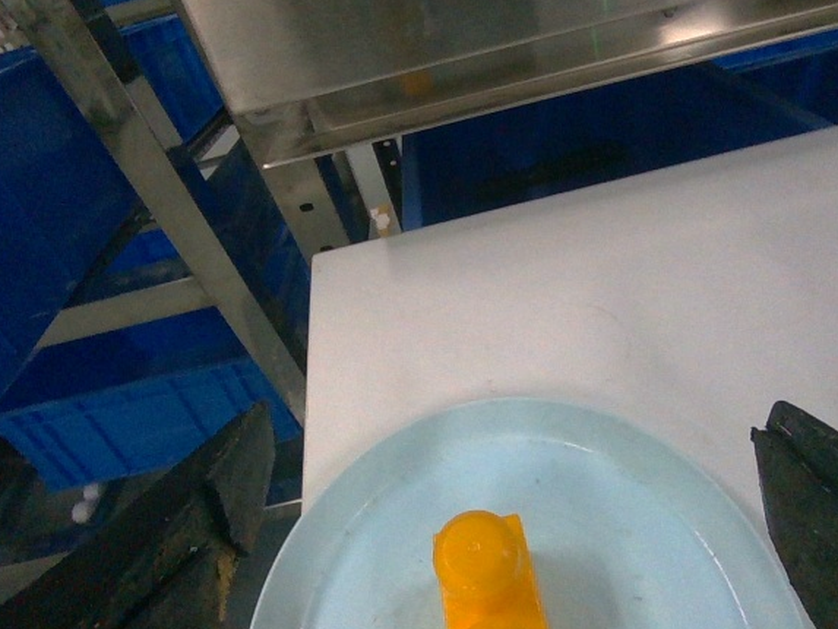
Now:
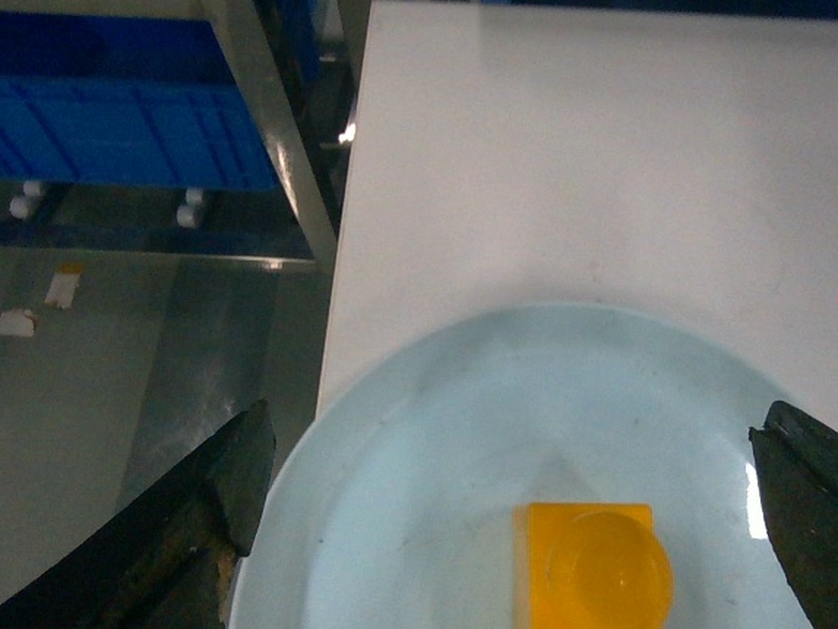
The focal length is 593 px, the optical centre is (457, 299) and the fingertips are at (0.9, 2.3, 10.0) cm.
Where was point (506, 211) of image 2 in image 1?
[421, 363]
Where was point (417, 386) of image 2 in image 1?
[370, 498]
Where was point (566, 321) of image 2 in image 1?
[467, 419]
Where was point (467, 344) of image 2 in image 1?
[400, 456]
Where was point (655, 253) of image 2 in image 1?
[533, 360]
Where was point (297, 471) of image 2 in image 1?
[284, 577]
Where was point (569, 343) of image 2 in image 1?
[475, 435]
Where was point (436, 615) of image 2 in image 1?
out of view
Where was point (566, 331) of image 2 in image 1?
[470, 427]
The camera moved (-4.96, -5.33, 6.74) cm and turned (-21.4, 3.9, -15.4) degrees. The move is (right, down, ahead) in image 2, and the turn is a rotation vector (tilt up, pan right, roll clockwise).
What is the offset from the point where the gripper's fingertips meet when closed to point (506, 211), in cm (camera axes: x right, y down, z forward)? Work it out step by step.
Match in image 1: (421, 363)
Lens distortion: small
Without the rotation = (421, 363) rotated by (21.4, -3.9, 15.4) degrees = (393, 121)
Parallax in x = 393 − 506 = -113 px
Pixels from centre = 393 − 457 = -64 px
Depth = (focal length × move right − pixels from centre × move ahead) / parallax = (593 × (-4.96) − (-64) × 6.74) / (-113) = (-2941.28 − (-431.36)) / (-113) = -2509.92 / (-113) = 22.2 cm
Right of the camera = (x − centre x) × depth / focal length = (506 − 457) × 22.2 / 593 = 1.8 cm
Down from the camera = (y − centre y) × depth / focal length = (211 − 299) × 22.2 / 593 = -3.3 cm
Offset = (right, down, depth) − fingertips = (1.8, -3.3, 22.2) − (0.9, 2.3, 10.0) = (0.9, -5.6, 12.2) cm
If I closed now, would that point be between the fingertips? no
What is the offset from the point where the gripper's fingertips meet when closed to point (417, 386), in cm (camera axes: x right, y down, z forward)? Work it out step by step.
Match in image 1: (370, 498)
Lens distortion: small
Without the rotation = (370, 498) rotated by (21.4, -3.9, 15.4) degrees = (314, 239)
Parallax in y = 239 − 386 = -147 px
Pixels from centre = 239 − 299 = -60 px
Depth = (focal length × move down − pixels from centre × move ahead) / parallax = (593 × (-5.33) − (-60) × 6.74) / (-147) = (-3160.69 − (-404.4)) / (-147) = -2756.29 / (-147) = 18.8 cm
Right of the camera = (x − centre x) × depth / focal length = (417 − 457) × 18.8 / 593 = -1.3 cm
Down from the camera = (y − centre y) × depth / focal length = (386 − 299) × 18.8 / 593 = 2.8 cm
Offset = (right, down, depth) − fingertips = (-1.3, 2.8, 18.8) − (0.9, 2.3, 10.0) = (-2.2, 0.5, 8.8) cm
If I closed now, would that point be between the fingertips? no
